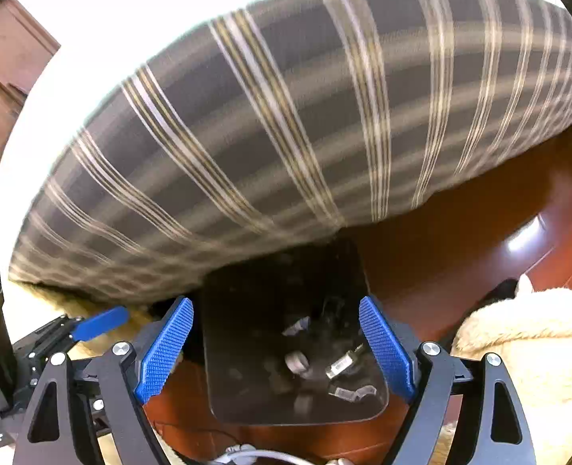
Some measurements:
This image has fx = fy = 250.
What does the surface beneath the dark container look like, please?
Shiny, reddish-brown surface
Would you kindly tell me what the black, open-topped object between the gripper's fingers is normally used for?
Holding small items
how far away is the spot at x=329, y=46 from the camera in this shot
(Unit: centimeters)
Approximately 6.7 cm.
For this image, determine the depth of the spot at x=288, y=238. (Unit: centimeters)
Approximately 18.4 cm.
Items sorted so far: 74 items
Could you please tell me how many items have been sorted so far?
So far, 74 items have been sorted.
Taking the spot at x=215, y=392 as the reference, how far behind it is the spot at x=483, y=258 in depth? (Unit: centimeters)
Approximately 8.3 cm.
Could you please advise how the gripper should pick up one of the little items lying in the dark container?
Close the fingertips gently around one item and lift it straight up, keeping clear of the container's sides.
So which is further, the red-brown floor near x=474, y=260 or the spot at x=96, y=303?
The red-brown floor near x=474, y=260.
